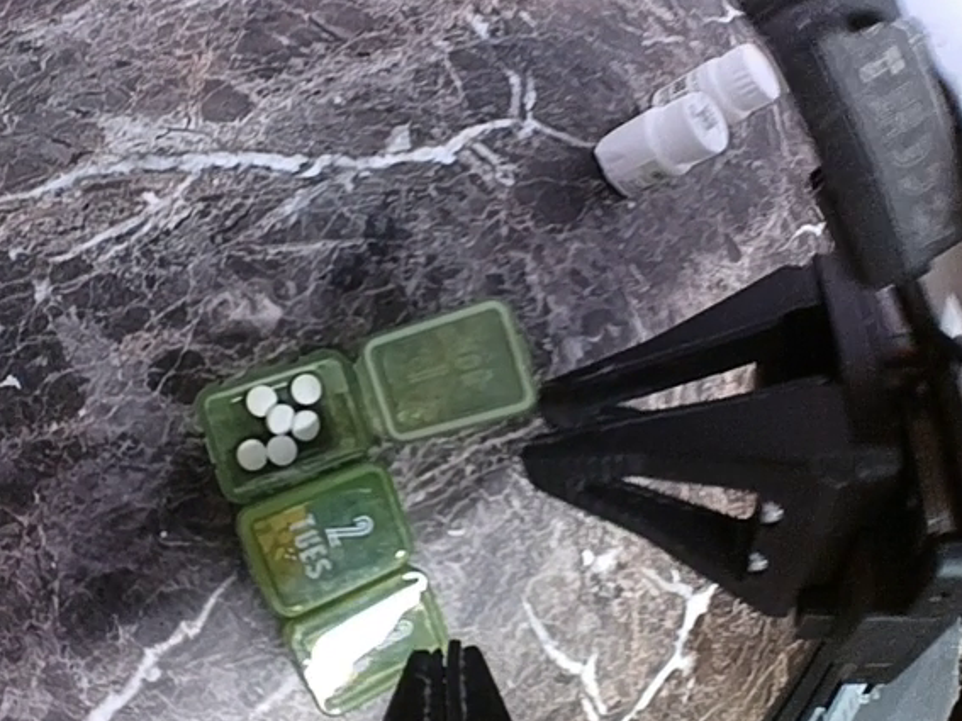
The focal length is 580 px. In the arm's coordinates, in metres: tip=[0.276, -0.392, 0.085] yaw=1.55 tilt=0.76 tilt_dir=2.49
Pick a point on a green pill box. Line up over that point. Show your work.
Green pill box: at (313, 521)
Going straight down, the gripper lands at: (354, 614)
Offset right in the image ≈ -0.009 m
Offset up in the image ≈ 0.024 m
Image right, in the arm's axes = (cos(yaw), sin(yaw)) = (cos(1.55), sin(1.55)) = (0.021, 1.000)
Image up, in the arm's axes = (-sin(yaw), cos(yaw)) = (-1.000, 0.021)
Move = offset right · image right + offset up · image up = -0.009 · (0.021, 1.000) + 0.024 · (-1.000, 0.021) = (-0.024, -0.008) m
New position = tip + move = (0.276, -0.392) + (-0.024, -0.008) = (0.252, -0.400) m
Length of the move = √((-0.024)² + (-0.008)²) = 0.025 m
Lined up already (within 0.02 m)? 0.025 ≥ 0.02, so no
